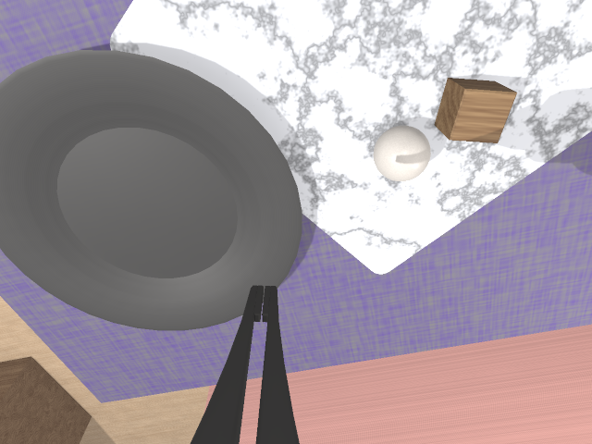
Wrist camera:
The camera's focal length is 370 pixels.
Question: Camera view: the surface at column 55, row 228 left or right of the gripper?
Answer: left

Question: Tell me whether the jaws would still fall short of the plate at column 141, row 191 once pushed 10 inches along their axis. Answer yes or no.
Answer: no

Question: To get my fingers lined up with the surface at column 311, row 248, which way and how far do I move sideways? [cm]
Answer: right by 2.4 centimetres

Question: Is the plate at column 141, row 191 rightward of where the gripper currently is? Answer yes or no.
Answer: no

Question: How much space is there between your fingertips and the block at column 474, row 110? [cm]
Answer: approx. 16.7 centimetres

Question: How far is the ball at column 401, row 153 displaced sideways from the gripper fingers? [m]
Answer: right by 0.076 metres

